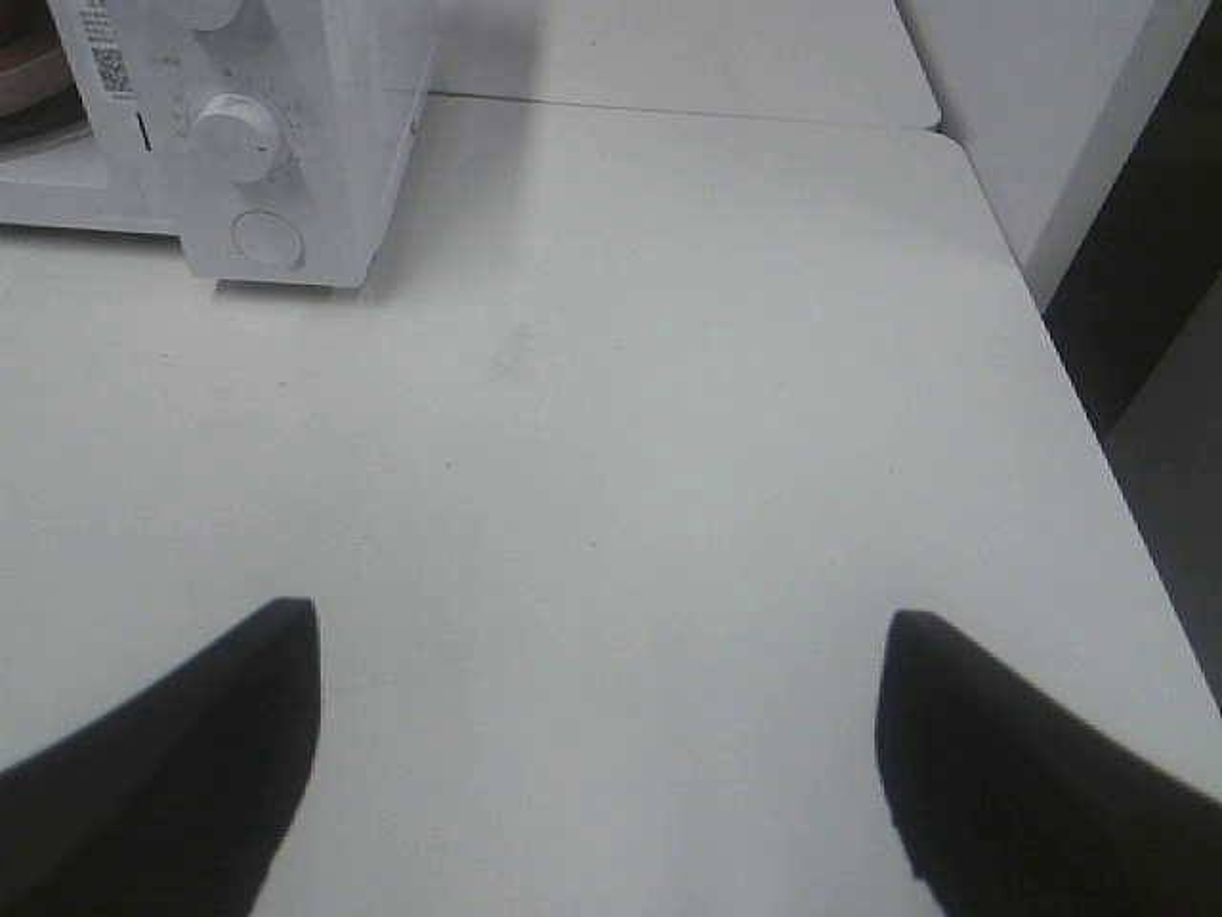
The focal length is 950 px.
**What's the camera depth reading for the knob at pixel column 235, row 132? Report lengths in inches. Format: JSON**
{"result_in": 17.2}

**What's the camera depth reading for the button at pixel column 264, row 237? Report lengths in inches. Format: JSON**
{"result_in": 19.5}

**Do you know how wide the button at pixel column 264, row 237 is? Report lengths in inches. Format: JSON**
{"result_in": 1.4}

